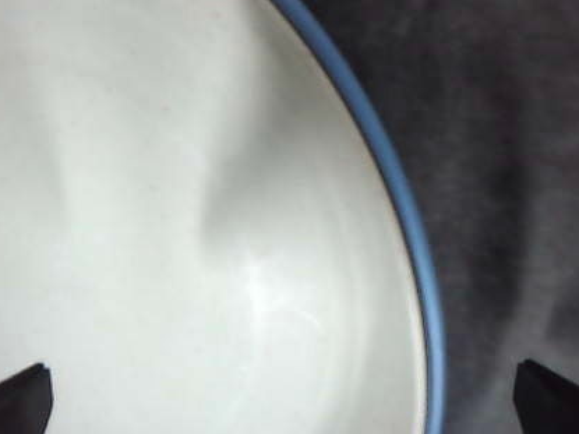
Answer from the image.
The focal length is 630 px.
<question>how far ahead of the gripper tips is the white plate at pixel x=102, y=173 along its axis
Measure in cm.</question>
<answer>Around 4.9 cm</answer>
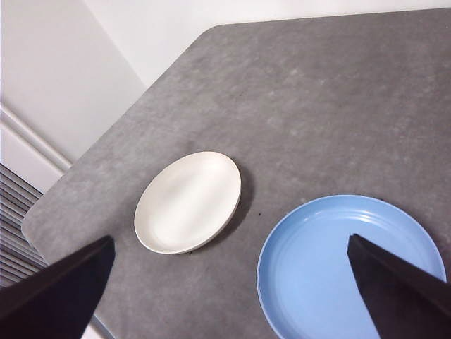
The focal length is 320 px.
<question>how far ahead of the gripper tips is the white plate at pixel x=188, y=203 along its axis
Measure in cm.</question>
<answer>Around 38.4 cm</answer>
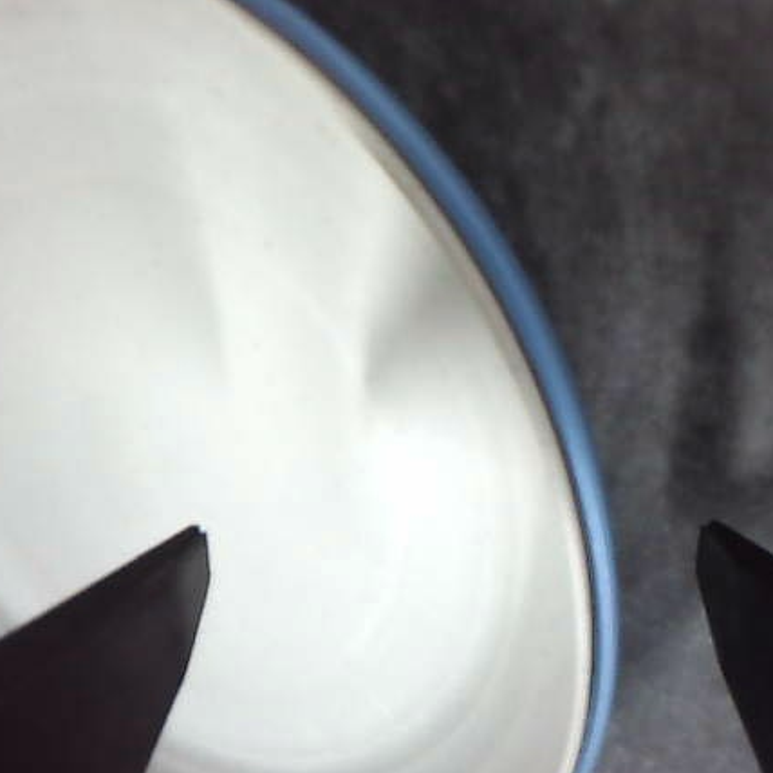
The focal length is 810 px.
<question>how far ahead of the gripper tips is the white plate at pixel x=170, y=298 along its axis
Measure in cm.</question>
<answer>Around 5.1 cm</answer>
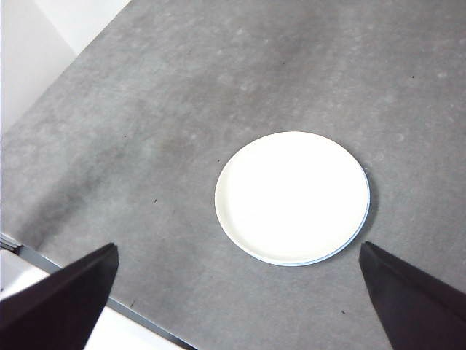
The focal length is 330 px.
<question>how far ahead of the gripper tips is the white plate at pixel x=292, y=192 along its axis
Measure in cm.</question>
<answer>Around 31.9 cm</answer>
